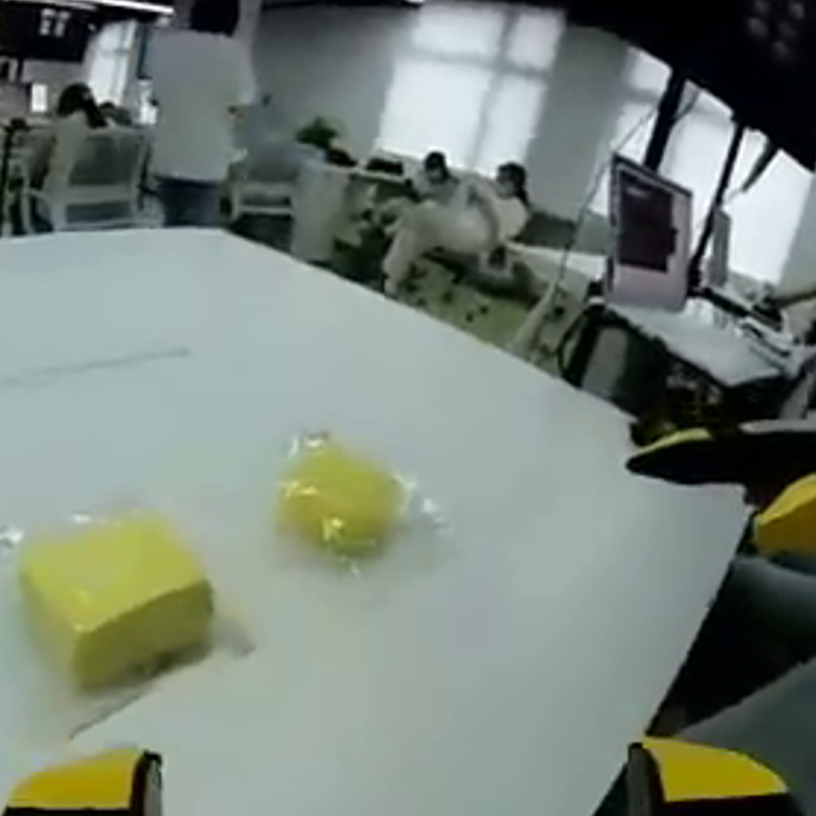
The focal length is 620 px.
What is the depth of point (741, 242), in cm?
384.3
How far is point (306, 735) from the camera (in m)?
0.28
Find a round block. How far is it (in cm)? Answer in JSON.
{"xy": [341, 497], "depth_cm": 40.9}
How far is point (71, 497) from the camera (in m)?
0.39
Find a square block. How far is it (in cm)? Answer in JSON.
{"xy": [118, 594], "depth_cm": 27.6}
